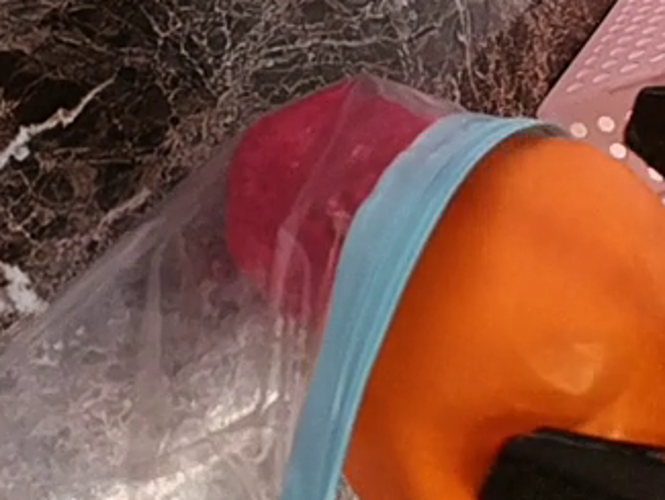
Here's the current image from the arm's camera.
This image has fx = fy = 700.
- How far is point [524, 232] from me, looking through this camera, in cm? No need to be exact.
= 10
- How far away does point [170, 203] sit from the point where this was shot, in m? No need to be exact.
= 0.21
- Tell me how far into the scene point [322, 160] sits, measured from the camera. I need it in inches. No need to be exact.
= 7
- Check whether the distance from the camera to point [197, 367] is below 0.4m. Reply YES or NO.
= YES
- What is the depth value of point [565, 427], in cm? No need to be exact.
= 9
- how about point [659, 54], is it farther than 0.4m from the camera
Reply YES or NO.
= NO
